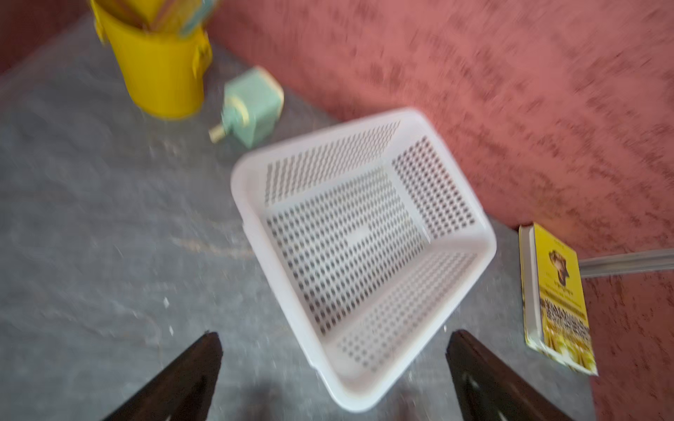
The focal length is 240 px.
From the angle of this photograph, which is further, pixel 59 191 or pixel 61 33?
pixel 61 33

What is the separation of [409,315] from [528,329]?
0.383 meters

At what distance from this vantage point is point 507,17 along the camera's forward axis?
29.3 cm

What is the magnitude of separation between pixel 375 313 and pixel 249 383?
18.0cm

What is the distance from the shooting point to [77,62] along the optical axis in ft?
1.005

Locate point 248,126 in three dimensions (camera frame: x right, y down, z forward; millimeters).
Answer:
(-121, -106, 328)

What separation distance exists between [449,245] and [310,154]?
1.003ft

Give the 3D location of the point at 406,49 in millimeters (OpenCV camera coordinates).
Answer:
(107, -223, 355)

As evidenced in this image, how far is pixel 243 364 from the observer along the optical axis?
0.916 ft

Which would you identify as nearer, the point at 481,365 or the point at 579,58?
the point at 481,365

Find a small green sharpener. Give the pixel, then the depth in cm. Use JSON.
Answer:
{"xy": [253, 105], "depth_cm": 30.7}

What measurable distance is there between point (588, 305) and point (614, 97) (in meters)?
0.590

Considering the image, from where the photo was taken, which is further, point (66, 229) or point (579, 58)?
point (579, 58)

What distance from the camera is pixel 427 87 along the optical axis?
392mm

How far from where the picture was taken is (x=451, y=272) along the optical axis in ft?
1.194

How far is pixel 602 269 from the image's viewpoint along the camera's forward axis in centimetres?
63.7

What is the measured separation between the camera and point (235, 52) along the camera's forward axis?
1.416 feet

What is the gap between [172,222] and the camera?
295 mm
